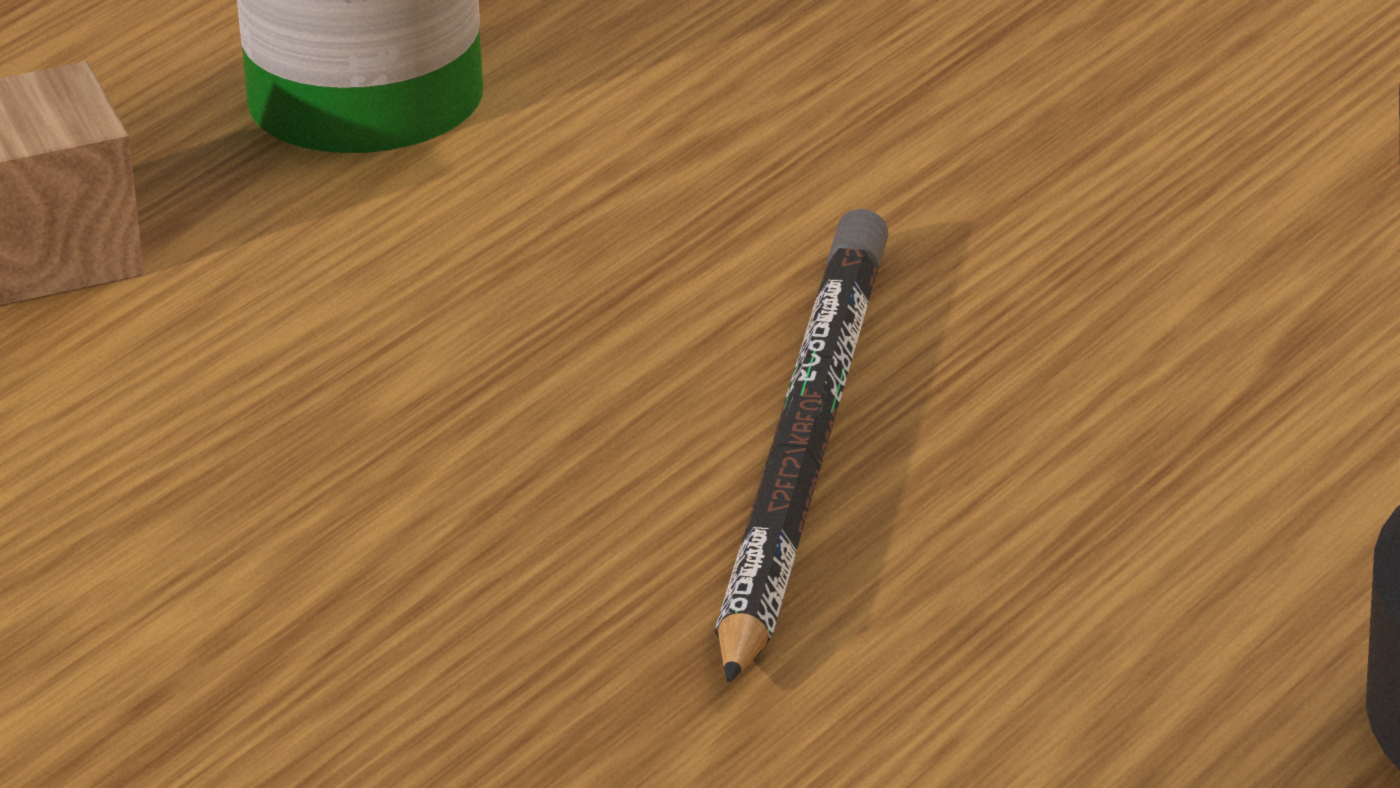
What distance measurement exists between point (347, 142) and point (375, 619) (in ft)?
0.527

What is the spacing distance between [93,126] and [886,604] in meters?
0.189

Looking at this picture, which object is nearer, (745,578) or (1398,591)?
(1398,591)

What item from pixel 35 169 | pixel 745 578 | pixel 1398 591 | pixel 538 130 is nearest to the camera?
pixel 1398 591

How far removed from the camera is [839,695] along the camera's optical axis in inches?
31.22

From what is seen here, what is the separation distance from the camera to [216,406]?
87.4cm

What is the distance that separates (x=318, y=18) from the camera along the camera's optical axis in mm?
934

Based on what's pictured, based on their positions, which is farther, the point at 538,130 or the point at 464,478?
the point at 538,130

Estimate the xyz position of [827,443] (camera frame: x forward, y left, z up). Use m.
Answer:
(0.848, -0.023, -0.009)

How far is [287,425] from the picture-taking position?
86.7cm

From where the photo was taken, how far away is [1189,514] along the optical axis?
0.834 meters

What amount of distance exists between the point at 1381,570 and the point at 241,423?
220 mm

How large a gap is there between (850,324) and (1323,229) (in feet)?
0.330

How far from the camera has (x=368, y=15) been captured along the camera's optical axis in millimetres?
933

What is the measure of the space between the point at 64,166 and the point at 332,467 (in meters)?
0.086

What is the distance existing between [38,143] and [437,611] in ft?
0.454

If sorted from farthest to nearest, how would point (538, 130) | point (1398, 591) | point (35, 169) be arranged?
point (538, 130) > point (35, 169) > point (1398, 591)

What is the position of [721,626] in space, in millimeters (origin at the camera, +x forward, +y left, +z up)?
(799, -4, -39)

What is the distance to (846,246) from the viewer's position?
2.940ft

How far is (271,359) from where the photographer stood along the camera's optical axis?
2.908ft

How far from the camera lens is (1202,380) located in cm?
87.0

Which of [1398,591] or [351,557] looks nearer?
[1398,591]

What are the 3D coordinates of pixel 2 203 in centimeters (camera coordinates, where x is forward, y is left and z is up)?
(89.4, 13.0, 3.6)
